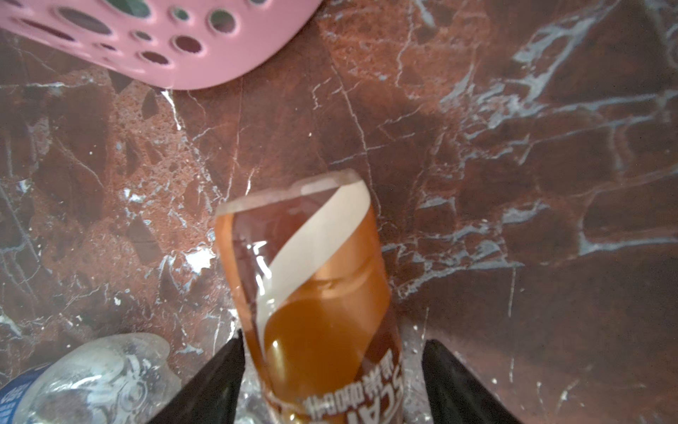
<question>The yellow-and-red labelled bottle located at (300, 248) is the target. How far do I shift sideways and vertically to align? Don't use digits.</question>
<answer>zero inches to the left, two inches up</answer>
